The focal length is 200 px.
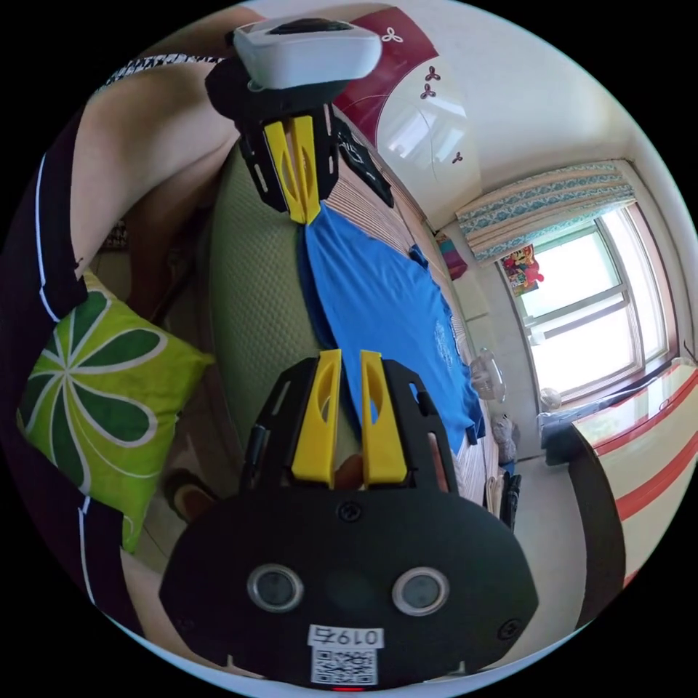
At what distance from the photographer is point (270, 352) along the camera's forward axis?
0.313m

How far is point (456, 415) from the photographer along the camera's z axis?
718 millimetres

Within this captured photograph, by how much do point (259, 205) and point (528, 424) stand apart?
359.1cm

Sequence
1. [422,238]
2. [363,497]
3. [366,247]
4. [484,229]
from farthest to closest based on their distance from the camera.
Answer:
[484,229], [422,238], [366,247], [363,497]

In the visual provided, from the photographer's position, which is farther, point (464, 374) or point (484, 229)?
point (484, 229)

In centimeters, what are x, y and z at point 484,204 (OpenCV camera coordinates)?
(185.6, -209.3, 204.0)

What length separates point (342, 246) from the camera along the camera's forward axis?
0.418 m

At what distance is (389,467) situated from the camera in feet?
0.202

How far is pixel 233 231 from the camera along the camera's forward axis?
0.330 meters

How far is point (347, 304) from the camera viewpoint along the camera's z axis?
1.268ft

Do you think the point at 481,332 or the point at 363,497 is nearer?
the point at 363,497

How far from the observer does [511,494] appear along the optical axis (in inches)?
32.83

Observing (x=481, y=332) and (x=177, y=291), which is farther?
(x=481, y=332)

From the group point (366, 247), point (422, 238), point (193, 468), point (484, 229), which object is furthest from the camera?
point (484, 229)

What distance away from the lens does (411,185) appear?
1.640 metres

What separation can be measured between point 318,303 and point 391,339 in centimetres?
20.7

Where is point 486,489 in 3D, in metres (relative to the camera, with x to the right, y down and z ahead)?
(0.885, 0.889, 0.991)

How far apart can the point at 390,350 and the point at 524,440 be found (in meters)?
3.317

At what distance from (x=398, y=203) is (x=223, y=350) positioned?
1746mm

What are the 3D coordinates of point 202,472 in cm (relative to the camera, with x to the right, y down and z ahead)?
(-63.9, 50.2, 64.3)

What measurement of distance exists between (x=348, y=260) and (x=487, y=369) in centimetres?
149.8

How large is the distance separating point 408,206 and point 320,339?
7.393 ft

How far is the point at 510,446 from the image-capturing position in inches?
81.30
